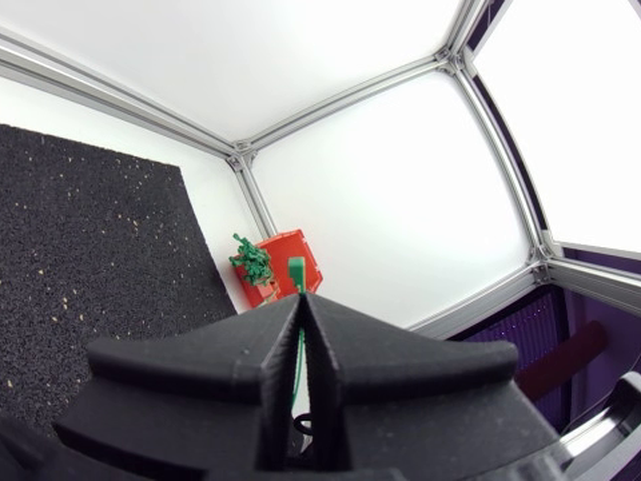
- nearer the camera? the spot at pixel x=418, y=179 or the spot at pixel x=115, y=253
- The spot at pixel x=115, y=253.
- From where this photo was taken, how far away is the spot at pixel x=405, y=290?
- Around 87.3cm.
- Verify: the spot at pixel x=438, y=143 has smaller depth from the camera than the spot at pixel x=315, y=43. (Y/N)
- N.
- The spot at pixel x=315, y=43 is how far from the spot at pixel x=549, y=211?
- Around 77.0cm.
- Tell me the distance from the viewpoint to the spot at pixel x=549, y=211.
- Around 69.5cm.
